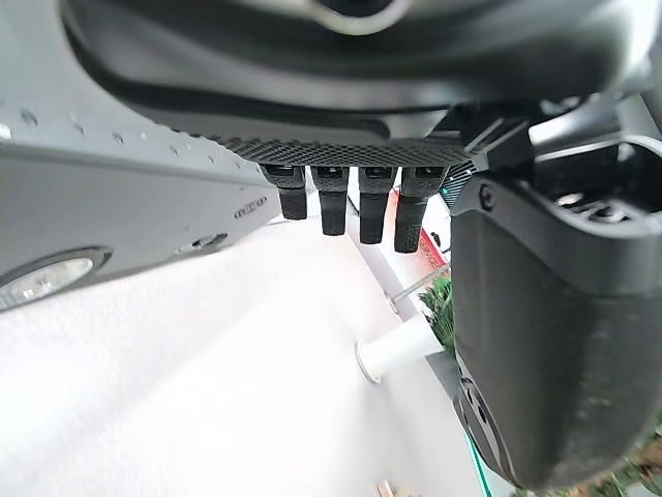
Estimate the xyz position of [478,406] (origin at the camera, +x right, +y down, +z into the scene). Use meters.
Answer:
(0.041, 0.047, 0.100)

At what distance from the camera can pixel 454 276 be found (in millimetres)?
93

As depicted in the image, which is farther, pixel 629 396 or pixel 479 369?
pixel 479 369

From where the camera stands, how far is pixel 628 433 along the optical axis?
0.221 feet

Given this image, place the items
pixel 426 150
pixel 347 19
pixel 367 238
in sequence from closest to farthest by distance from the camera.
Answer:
pixel 347 19
pixel 426 150
pixel 367 238

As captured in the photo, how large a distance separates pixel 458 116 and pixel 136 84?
57mm

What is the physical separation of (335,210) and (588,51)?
0.434 feet

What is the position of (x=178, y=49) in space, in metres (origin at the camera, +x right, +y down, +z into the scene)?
(-0.027, -0.033, 0.049)

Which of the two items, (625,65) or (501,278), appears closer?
(625,65)

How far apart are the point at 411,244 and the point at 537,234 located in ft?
0.375

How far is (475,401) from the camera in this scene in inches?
3.97

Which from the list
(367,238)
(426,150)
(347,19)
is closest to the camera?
(347,19)

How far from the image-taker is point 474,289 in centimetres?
8.4

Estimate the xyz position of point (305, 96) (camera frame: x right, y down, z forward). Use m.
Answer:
(-0.007, -0.028, 0.054)

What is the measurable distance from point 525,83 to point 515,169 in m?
0.016

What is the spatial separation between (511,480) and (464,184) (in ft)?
0.287

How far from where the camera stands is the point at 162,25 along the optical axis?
0.154ft

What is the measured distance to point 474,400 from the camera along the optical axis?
102mm

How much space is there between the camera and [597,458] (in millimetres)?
72

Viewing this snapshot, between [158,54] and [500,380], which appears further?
[500,380]

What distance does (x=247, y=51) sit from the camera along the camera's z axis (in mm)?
49

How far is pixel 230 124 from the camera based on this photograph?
0.063 m

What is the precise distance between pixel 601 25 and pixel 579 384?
2.44 inches
